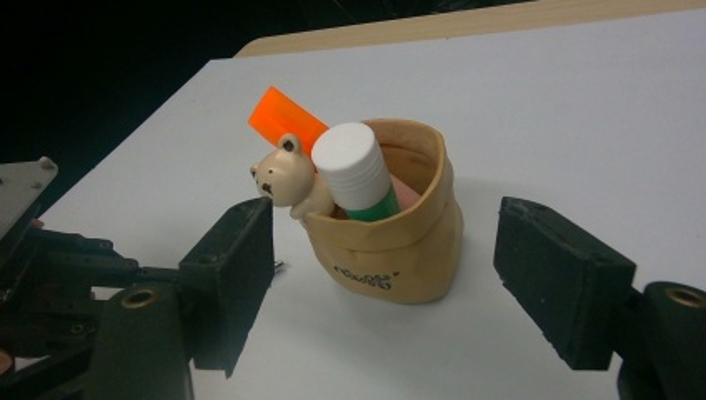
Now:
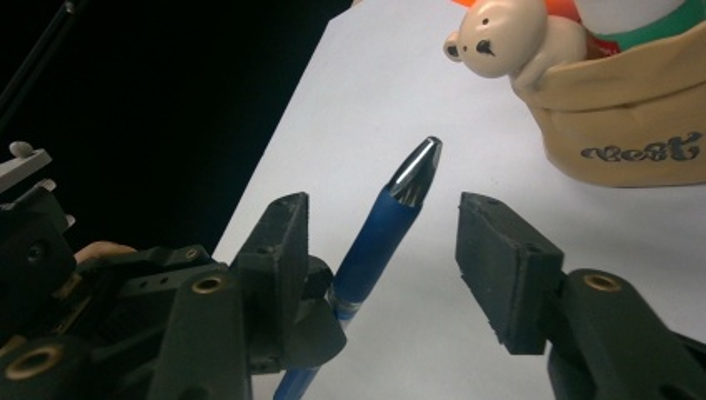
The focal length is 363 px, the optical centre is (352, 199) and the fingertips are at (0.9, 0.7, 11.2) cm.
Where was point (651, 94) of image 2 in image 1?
[362, 249]
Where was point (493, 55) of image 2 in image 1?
[272, 195]
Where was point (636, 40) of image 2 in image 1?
[354, 216]
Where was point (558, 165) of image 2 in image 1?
[326, 270]
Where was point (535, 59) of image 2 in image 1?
[304, 201]
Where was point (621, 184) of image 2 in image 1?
[360, 292]
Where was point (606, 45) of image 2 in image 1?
[343, 210]
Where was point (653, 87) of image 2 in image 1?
[362, 245]
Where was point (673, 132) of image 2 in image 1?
[376, 272]
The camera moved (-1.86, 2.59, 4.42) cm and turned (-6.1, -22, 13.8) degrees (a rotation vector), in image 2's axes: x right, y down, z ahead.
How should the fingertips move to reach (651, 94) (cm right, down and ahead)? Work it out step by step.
In image 1: (362, 249)
Lens distortion: small
Without the rotation = (362, 249) rotated by (6.1, 22, -13.8) degrees = (517, 191)
Parallax in x = 517 - 651 = -134 px
Pixels from centre = 517 - 352 = 165 px
Depth = (focal length × move right - pixels from centre × move ahead) / parallax = (363 × (-1.86) - 165 × 4.42) / (-134) = (-675.18 - 729.3) / (-134) = -1404.48 / (-134) = 10.5 cm
Right of the camera = (x - centre x) × depth / focal length = (651 - 352) × 10.5 / 363 = 8.6 cm
Down from the camera = (y - centre y) × depth / focal length = (94 - 199) × 10.5 / 363 = -3.0 cm
Offset = (right, down, depth) - fingertips = (8.6, -3.0, 10.5) - (0.9, 0.7, 11.2) = (7.7, -3.7, -0.7) cm
Between the fingers? no
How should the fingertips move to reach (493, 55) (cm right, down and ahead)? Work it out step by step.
In image 1: (272, 195)
Lens distortion: small
Without the rotation = (272, 195) rotated by (6.1, 22, -13.8) degrees = (409, 159)
Parallax in y = 159 - 55 = 104 px
Pixels from centre = 159 - 199 = -40 px
Depth = (focal length × move down - pixels from centre × move ahead) / parallax = (363 × 2.59 - (-40) × 4.42) / 104 = (940.17 - (-176.8)) / 104 = 1116.97 / 104 = 10.7 cm
Right of the camera = (x - centre x) × depth / focal length = (493 - 352) × 10.7 / 363 = 4.2 cm
Down from the camera = (y - centre y) × depth / focal length = (55 - 199) × 10.7 / 363 = -4.2 cm
Offset = (right, down, depth) - fingertips = (4.2, -4.2, 10.7) - (0.9, 0.7, 11.2) = (3.3, -4.9, -0.5) cm
Between the fingers? no
